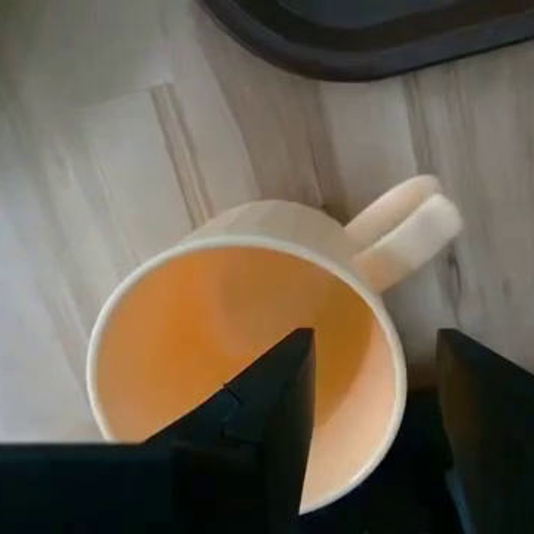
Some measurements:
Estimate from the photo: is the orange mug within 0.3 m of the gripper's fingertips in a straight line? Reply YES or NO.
YES
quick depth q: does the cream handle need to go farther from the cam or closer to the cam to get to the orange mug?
farther
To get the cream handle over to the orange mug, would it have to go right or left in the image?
left
